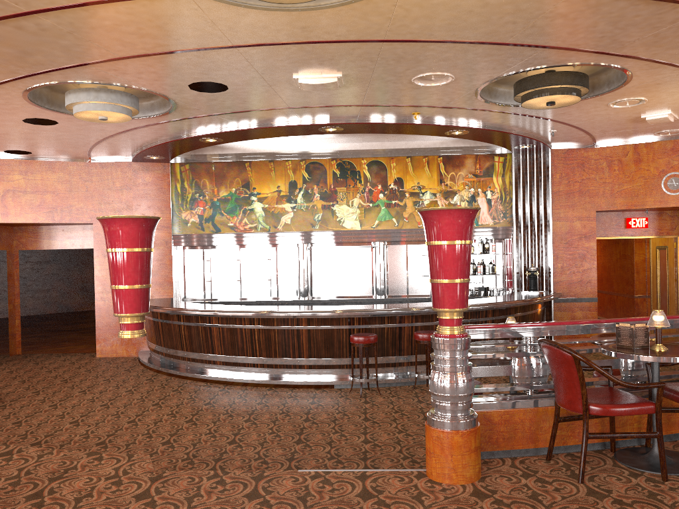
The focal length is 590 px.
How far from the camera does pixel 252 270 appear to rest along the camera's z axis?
1109 centimetres

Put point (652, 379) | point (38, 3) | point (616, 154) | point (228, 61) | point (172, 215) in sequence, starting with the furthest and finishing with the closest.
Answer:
point (172, 215) → point (616, 154) → point (228, 61) → point (38, 3) → point (652, 379)

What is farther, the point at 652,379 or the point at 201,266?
the point at 201,266

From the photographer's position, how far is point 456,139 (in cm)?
1059

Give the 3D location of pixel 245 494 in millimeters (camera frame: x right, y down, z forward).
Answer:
(-536, 1326, 3358)

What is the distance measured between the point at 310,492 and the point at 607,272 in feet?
41.8

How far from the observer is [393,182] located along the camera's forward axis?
10754mm

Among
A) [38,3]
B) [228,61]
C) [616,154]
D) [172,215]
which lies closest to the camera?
[38,3]

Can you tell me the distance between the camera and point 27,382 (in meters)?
8.64

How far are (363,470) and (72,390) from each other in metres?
5.74

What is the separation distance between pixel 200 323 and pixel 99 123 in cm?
307

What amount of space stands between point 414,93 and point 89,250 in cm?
1816

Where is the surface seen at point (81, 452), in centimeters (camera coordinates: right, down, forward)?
(-183, 134, 417)

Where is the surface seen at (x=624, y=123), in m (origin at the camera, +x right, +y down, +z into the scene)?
(4.18, -2.04, 8.61)

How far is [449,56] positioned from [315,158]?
5.44 metres

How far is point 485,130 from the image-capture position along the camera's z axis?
856 cm

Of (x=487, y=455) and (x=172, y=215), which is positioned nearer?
(x=487, y=455)

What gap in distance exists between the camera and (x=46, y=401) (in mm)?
7386

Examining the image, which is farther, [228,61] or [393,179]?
[393,179]

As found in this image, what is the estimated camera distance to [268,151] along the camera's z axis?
1078cm

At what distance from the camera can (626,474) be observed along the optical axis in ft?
11.6

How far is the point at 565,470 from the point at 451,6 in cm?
334

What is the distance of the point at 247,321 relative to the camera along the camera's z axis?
8.12m
